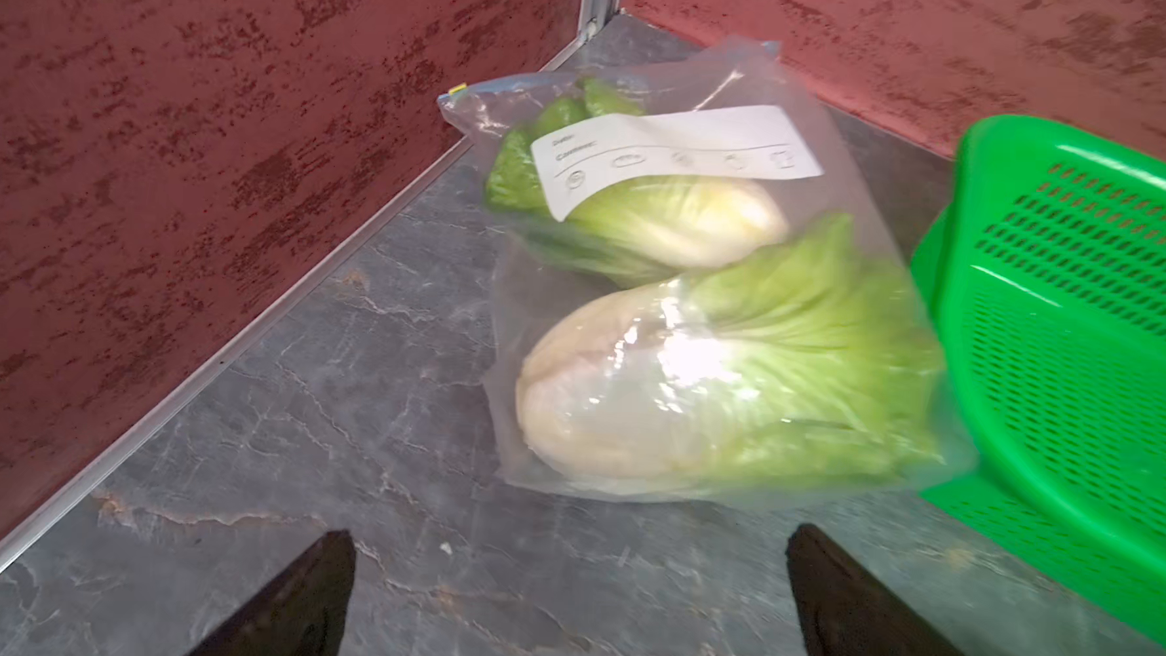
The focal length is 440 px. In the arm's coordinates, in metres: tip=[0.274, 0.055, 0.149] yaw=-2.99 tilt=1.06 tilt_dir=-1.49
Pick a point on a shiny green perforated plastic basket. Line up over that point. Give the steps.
Shiny green perforated plastic basket: at (1057, 265)
Spot straight below the gripper: (534, 584)
Offset right in the picture: about 0.367 m
Offset up in the picture: about 0.185 m
Picture right, in the arm's axes = (cos(yaw), sin(yaw)) = (cos(-2.99), sin(-2.99)) = (-0.989, -0.151)
Picture up, in the arm's axes = (-sin(yaw), cos(yaw)) = (0.151, -0.989)
Move = offset right * picture right + offset up * picture up = 0.367 * (-0.989, -0.151) + 0.185 * (0.151, -0.989) = (-0.335, -0.238) m
Goal = tip + move = (0.274, 0.055) + (-0.335, -0.238) = (-0.061, -0.183) m
Distance to move = sqrt((-0.335)^2 + (-0.238)^2) = 0.411 m
Lined up to begin with (within 0.02 m)? 0.411 >= 0.02, so no
